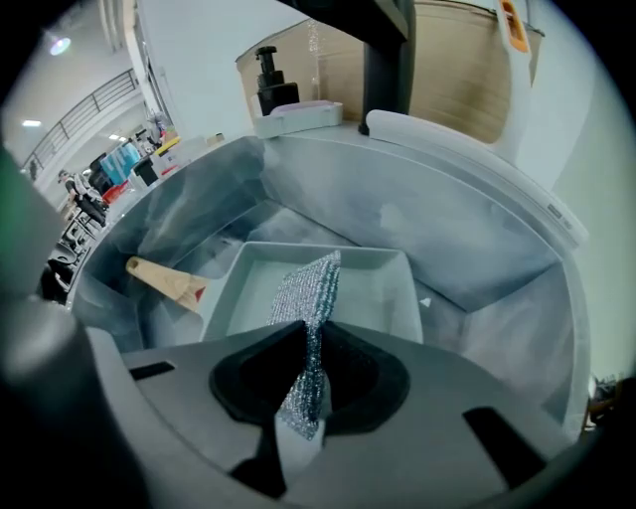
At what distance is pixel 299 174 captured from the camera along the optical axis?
18.9 cm

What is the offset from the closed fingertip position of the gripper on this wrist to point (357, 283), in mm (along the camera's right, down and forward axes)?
(55, -11, 68)

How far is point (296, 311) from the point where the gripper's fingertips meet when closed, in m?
0.014

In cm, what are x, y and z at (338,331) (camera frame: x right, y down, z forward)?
(1.3, 5.3, 8.8)

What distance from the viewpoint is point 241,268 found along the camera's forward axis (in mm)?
175

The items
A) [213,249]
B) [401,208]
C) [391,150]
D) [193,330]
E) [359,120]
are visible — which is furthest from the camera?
[213,249]

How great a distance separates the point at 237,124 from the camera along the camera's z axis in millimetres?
437

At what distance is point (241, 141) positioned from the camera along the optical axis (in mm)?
202

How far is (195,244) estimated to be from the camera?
0.747 feet

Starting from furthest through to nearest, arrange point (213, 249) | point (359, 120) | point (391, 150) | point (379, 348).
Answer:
1. point (213, 249)
2. point (359, 120)
3. point (391, 150)
4. point (379, 348)

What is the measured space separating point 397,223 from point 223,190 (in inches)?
10.64

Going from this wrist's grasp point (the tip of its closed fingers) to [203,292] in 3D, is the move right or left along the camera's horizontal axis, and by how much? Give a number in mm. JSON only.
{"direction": "left", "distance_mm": 118}

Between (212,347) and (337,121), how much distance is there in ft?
0.850

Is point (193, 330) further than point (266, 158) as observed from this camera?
No

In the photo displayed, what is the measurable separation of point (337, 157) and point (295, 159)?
2.58 inches

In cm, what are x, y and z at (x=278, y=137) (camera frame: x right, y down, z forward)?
(-4.9, -14.3, 16.2)

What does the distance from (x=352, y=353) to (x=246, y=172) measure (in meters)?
0.300

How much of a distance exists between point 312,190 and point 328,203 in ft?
0.095

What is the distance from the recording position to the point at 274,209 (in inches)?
11.04

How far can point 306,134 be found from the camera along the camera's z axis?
148 mm

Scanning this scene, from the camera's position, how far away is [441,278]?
0.460 ft

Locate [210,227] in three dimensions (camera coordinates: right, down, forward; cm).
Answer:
(-19.6, -4.0, 23.8)

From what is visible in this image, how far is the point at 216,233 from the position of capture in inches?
9.88

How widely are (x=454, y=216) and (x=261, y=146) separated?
0.840 feet

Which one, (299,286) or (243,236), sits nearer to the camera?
(299,286)

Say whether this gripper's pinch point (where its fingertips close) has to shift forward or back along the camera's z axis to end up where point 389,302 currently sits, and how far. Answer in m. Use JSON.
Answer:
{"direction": "forward", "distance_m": 0.039}

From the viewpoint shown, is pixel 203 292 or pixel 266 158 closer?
pixel 203 292
